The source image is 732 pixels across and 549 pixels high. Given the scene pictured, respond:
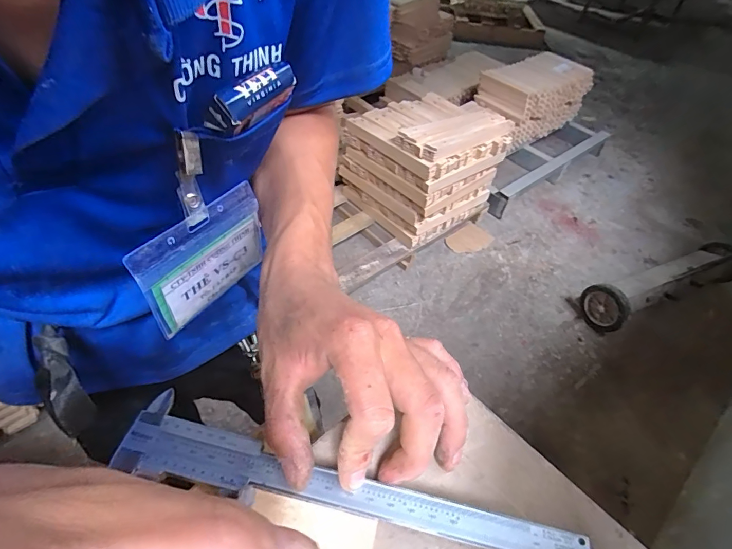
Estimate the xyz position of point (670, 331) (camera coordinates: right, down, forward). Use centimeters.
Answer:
(117.9, 22.0, 156.9)

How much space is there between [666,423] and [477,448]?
1.41 m

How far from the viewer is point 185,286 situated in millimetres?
280

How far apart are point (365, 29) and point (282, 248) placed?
0.17 metres

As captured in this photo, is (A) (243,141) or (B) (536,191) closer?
(A) (243,141)

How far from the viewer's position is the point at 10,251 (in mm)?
236

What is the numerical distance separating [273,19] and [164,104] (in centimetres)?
7.9

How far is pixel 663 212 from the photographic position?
2.20 metres

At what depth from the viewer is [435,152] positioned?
52.41 inches

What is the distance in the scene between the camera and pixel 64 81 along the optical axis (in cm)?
17.6

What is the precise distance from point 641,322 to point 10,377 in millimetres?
1890

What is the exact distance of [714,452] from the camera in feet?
4.27

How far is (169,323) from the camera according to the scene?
28.6 centimetres

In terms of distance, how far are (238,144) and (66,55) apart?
3.76 inches

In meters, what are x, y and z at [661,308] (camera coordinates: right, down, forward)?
(1.191, 0.138, 1.633)

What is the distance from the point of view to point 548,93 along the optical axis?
6.716ft

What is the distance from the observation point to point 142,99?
0.21 m

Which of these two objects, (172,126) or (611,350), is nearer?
(172,126)

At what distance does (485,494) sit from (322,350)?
11.1cm

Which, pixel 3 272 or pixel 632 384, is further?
pixel 632 384

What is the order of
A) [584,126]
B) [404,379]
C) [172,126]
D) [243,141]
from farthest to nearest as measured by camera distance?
[584,126]
[243,141]
[172,126]
[404,379]

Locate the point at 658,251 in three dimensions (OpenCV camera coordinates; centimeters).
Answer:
(132.8, -10.6, 184.3)

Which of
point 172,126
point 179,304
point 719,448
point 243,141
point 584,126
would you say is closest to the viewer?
point 172,126
